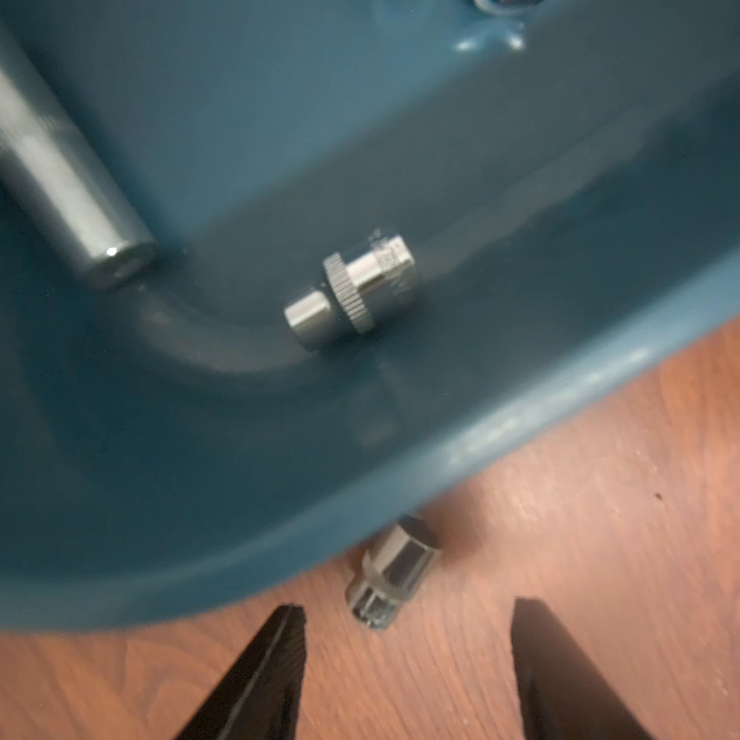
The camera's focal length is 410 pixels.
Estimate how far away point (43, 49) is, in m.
0.088
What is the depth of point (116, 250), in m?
0.084
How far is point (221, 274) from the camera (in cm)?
9.6
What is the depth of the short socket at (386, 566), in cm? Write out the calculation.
Actual size ~ 1.5 cm
Opposite edges: (365, 551), (416, 589)
Size in pixels = sqrt((416 - 365)**2 + (589 - 551)**2) = 64 px
Distance = focal length * actual size / size in pixels = 410 * 1.5 / 64 = 9.6 cm
